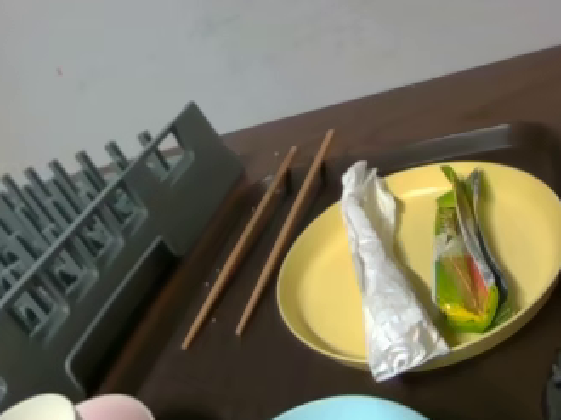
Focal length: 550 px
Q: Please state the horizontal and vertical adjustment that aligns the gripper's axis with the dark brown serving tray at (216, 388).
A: 3 cm to the left, then 19 cm down.
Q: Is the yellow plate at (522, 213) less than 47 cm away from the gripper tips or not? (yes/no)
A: Yes.
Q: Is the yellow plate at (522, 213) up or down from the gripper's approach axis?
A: Down.
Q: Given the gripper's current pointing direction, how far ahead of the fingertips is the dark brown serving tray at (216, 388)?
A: Around 20 cm.
